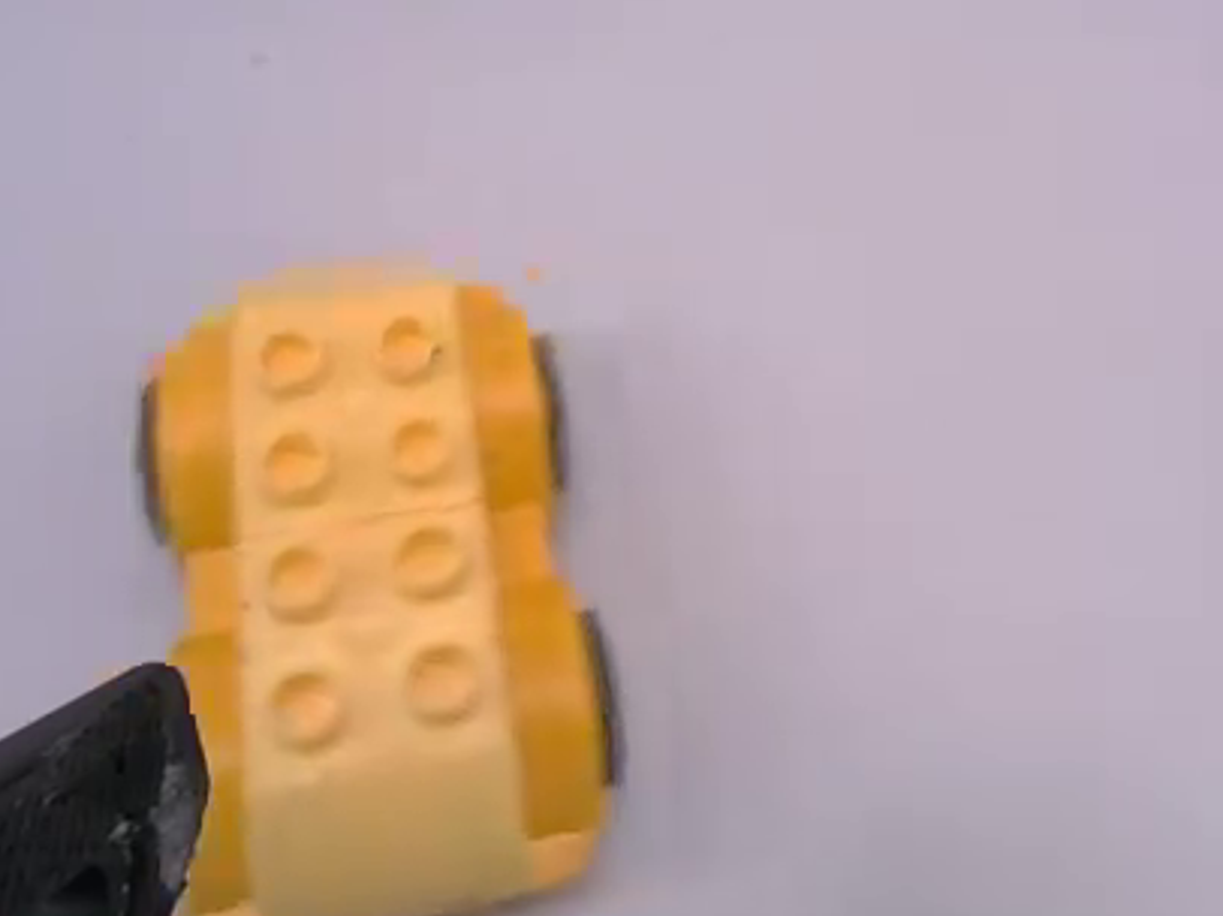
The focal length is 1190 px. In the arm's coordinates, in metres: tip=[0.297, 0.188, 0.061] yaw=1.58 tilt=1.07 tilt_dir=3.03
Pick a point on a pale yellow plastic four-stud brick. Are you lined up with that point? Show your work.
Pale yellow plastic four-stud brick: at (390, 658)
Going straight down, the gripper lands at: (642, 896)
Error right in the picture ≈ -0.038 m
Error up in the picture ≈ 0.020 m
Picture right, in the arm's axes = (cos(yaw), sin(yaw)) = (cos(1.58), sin(1.58)) = (-0.009, 1.000)
Picture up, in the arm's axes = (-sin(yaw), cos(yaw)) = (-1.000, -0.009)
Move = error right × picture right + error up × picture up = -0.038 × (-0.009, 1.000) + 0.020 × (-1.000, -0.009) = (-0.020, -0.038) m
Goal = tip + move = (0.297, 0.188) + (-0.020, -0.038) = (0.277, 0.150) m
Distance to move = √((-0.020)² + (-0.038)²) = 0.043 m
Lined up (within 0.02 m)? 0.043 ≥ 0.02, so no
